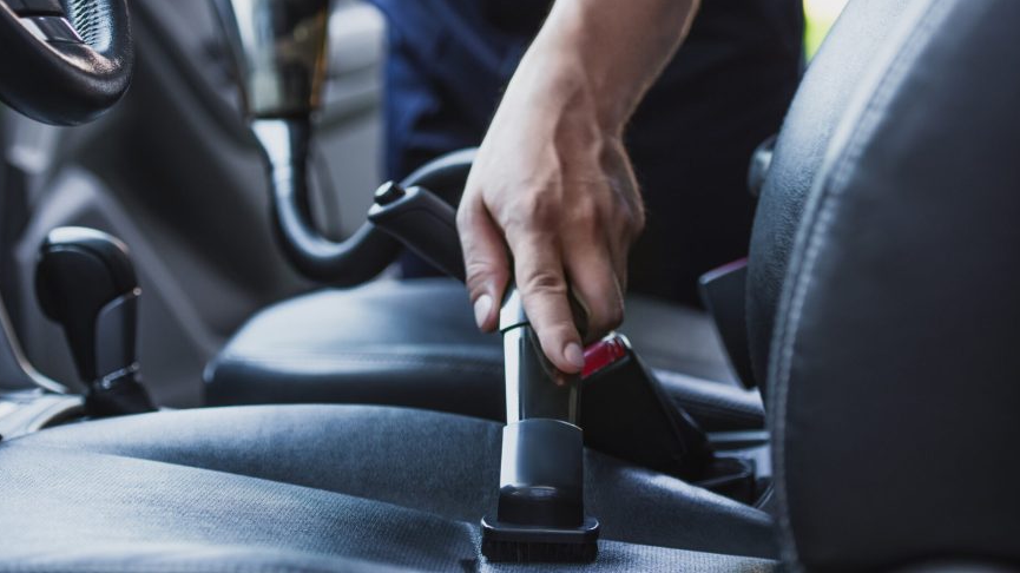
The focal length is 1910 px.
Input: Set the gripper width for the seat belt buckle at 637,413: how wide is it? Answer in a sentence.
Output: My estimate is 6 centimetres.
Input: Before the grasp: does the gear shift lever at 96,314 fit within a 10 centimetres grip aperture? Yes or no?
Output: yes
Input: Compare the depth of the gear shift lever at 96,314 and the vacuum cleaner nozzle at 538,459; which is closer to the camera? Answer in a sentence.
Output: The vacuum cleaner nozzle is closest.
